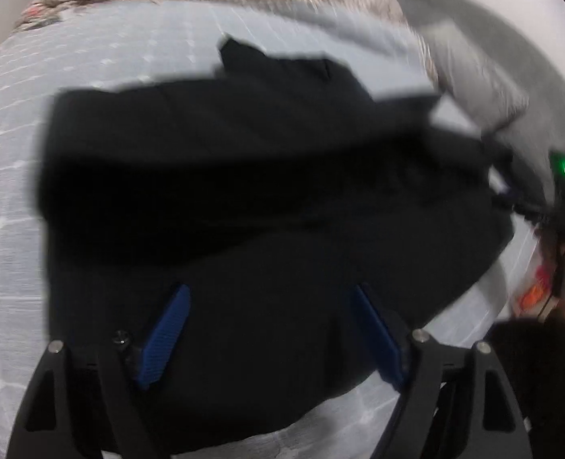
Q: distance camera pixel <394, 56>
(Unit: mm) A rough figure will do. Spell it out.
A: seven hundred six millimetres
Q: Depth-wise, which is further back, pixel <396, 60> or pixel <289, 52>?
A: pixel <396, 60>
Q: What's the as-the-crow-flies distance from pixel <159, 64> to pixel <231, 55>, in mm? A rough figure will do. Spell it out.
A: one hundred fourteen millimetres
